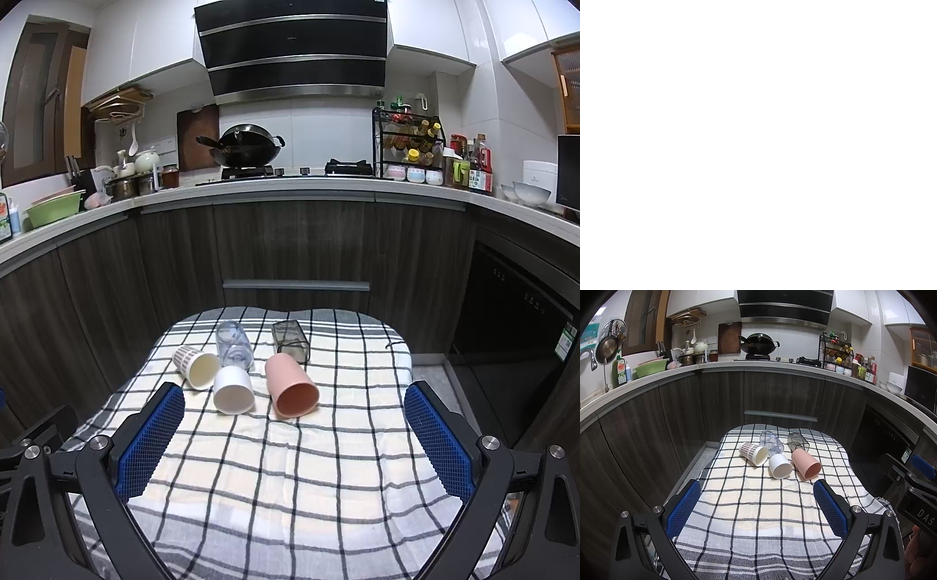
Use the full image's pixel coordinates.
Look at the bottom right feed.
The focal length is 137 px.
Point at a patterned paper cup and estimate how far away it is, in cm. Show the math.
Position in the image: (753, 453)
Edge pixels: (742, 443), (766, 460)
Apparent size = sqrt((766 - 742)^2 + (460 - 443)^2) = 29 px
Actual size: about 10.6 cm
Distance from the camera = focal length * actual size / apparent size = 137 * 10.6 / 29 = 50.1 cm
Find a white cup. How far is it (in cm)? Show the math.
Position in the image: (780, 465)
Edge pixels: (770, 469), (790, 461)
Apparent size = sqrt((790 - 770)^2 + (469 - 461)^2) = 22 px
Actual size: about 6.6 cm
Distance from the camera = focal length * actual size / apparent size = 137 * 6.6 / 22 = 41.1 cm
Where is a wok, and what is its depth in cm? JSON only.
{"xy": [759, 344], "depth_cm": 89.3}
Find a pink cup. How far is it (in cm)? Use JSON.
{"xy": [806, 464], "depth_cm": 41.2}
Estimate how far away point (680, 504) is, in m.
0.072
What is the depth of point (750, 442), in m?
0.610
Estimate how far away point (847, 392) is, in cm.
83.4
